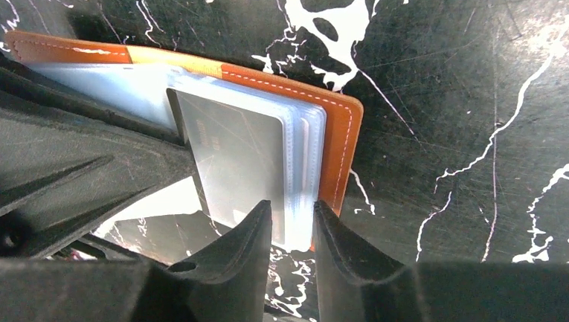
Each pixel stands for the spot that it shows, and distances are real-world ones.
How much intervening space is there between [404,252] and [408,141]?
0.071 metres

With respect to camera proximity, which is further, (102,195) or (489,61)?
(102,195)

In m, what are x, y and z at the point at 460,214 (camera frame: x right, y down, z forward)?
(0.075, 0.023, 0.134)

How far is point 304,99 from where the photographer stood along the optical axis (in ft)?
0.394

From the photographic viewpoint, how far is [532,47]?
0.086 meters

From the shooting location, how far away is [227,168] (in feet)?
0.500

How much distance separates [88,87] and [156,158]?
0.043 metres

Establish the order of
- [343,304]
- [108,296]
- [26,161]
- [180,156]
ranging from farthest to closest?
[180,156]
[26,161]
[343,304]
[108,296]

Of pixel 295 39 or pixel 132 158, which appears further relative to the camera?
pixel 132 158

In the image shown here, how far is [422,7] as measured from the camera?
91 mm

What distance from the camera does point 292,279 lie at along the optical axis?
0.230 metres

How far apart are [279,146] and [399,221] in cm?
7.0

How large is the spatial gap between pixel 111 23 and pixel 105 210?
79 millimetres

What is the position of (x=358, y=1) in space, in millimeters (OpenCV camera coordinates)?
(23, -48, 97)

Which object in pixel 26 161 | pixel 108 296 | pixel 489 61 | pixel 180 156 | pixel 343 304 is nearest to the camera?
pixel 108 296

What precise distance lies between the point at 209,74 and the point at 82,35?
0.229 feet

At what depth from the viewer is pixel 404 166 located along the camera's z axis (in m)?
0.129

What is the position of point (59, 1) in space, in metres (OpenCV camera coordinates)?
(-0.098, -0.069, 0.142)

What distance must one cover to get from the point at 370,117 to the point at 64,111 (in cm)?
11.3

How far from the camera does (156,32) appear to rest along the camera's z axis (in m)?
0.133

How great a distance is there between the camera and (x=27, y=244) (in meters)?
0.130

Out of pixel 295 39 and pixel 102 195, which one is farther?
pixel 102 195

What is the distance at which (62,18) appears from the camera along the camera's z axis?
148mm
